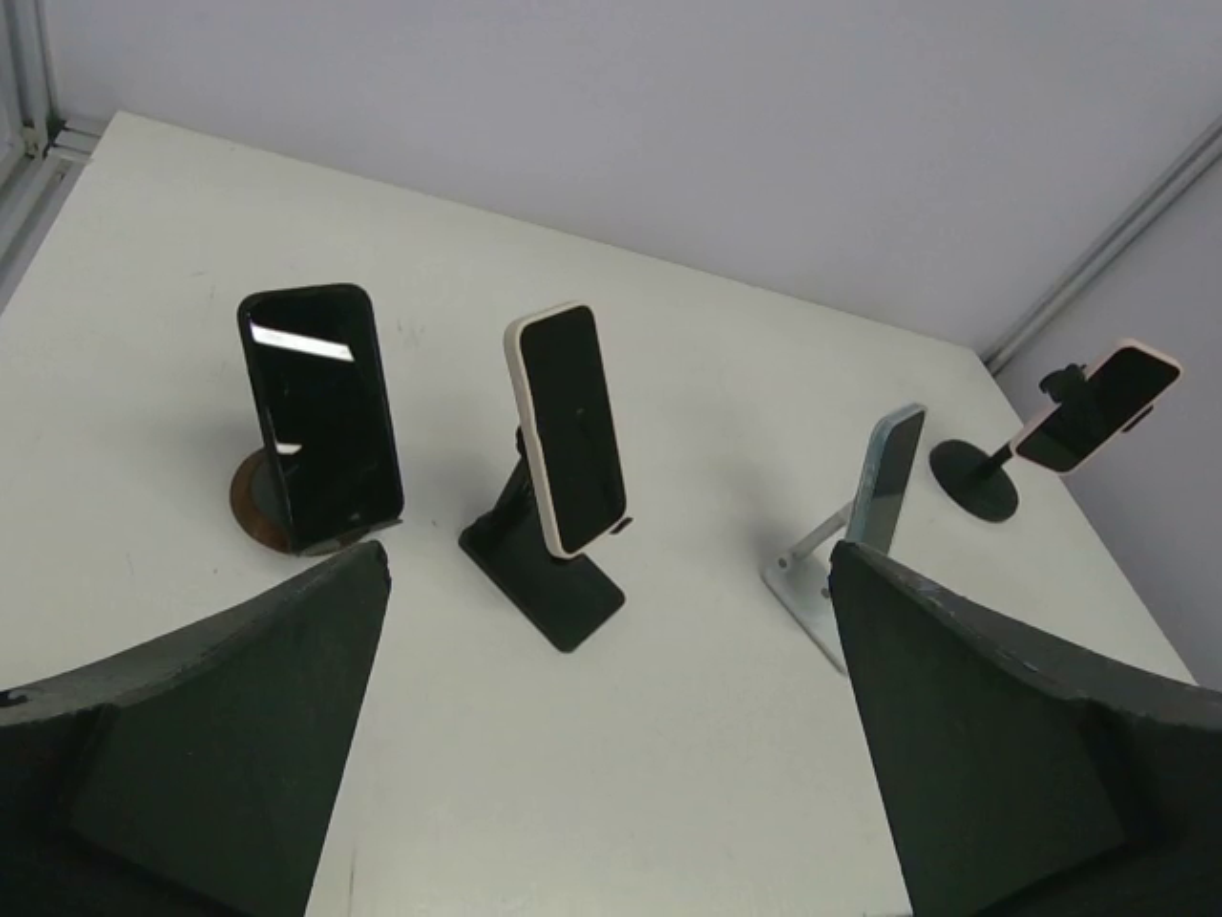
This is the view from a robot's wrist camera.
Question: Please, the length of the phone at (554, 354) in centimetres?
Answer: ~15 cm

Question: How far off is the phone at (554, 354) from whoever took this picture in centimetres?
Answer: ~44 cm

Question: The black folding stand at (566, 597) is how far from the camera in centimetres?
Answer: ~53 cm

